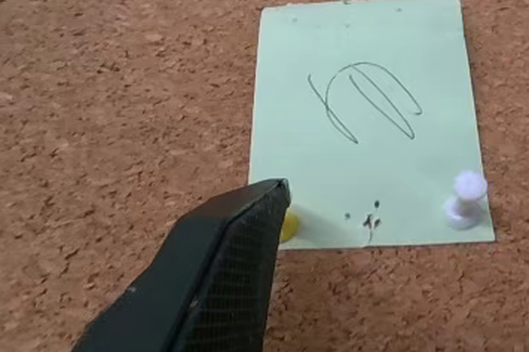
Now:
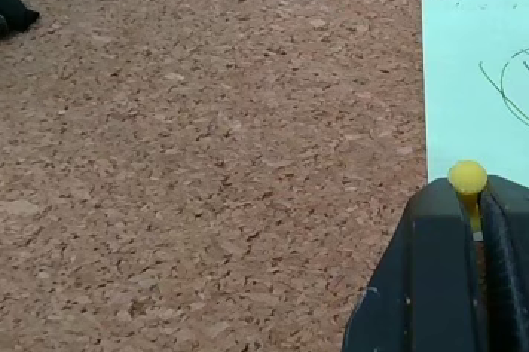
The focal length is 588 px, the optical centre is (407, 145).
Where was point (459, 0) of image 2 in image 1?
[294, 12]
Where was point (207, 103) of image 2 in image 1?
[35, 122]
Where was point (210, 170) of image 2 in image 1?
[33, 190]
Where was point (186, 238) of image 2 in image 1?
[4, 260]
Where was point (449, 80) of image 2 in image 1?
[274, 93]
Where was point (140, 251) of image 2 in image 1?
out of view
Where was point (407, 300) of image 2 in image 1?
on the gripper
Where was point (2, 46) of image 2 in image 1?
out of view
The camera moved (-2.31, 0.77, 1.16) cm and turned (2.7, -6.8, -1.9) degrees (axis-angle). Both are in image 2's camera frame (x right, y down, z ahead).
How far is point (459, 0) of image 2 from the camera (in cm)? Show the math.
Match in image 1: (294, 12)
Lens distortion: small
Corrected for the turn = (294, 12) rotated by (-2.7, 6.8, 1.9) degrees = (370, 40)
Shift in x = 370 - 459 = -89 px
Pixels from centre = 370 - 407 = -37 px
Depth = (focal length × move right - pixels from centre × move ahead) / shift = (588 × (-2.31) - (-37) × 1.16) / (-89) = (-1358.28 - (-42.92)) / (-89) = -1315.36 / (-89) = 14.8 cm
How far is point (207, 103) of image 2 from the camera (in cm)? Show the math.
Match in image 1: (35, 122)
Lens distortion: too large to triangulate
Depth by eye ≈ 12.4 cm
